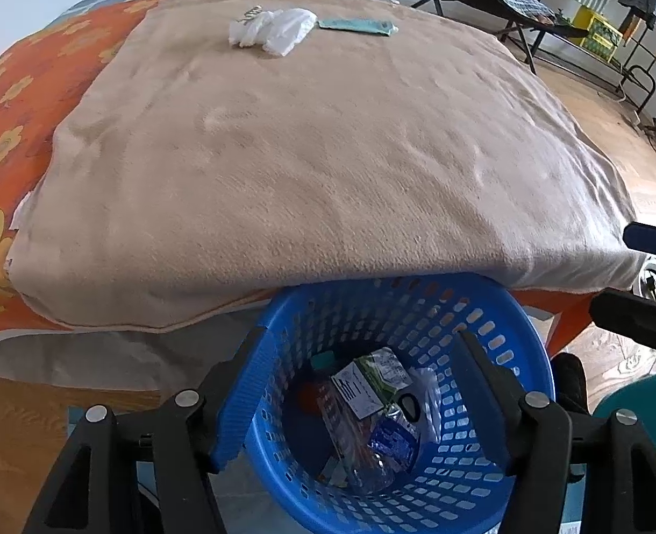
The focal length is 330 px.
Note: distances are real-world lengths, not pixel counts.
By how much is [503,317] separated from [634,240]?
14.6 cm

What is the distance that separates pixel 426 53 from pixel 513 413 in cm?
44.0

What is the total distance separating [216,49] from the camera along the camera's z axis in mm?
291

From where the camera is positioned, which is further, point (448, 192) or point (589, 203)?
point (589, 203)

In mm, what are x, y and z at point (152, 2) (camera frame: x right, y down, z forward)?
(-360, -496, 419)

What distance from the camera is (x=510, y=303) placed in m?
0.265

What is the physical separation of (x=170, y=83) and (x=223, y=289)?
0.695 ft

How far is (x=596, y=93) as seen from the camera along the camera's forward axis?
1458 millimetres

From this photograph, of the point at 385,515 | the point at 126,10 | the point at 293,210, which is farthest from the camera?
the point at 126,10

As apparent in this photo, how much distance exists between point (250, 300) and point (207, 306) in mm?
30

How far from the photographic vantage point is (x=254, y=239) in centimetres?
19.5

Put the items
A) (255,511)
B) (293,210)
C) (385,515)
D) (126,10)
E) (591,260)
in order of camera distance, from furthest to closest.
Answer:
(126,10), (255,511), (591,260), (385,515), (293,210)

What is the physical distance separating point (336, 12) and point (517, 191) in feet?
1.248

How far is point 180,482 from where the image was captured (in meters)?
0.050

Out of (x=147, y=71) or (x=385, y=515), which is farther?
(x=147, y=71)

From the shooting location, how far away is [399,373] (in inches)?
15.95

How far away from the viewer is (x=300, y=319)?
0.944ft

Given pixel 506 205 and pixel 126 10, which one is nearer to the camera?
pixel 506 205

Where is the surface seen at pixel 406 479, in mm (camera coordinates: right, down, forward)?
(89, 263, 339)

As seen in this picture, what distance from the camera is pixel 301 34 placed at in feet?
0.932

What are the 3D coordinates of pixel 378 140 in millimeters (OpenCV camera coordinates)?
(39, -101, 249)

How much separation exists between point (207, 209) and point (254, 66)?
0.178 metres

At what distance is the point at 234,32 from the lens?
0.907 ft
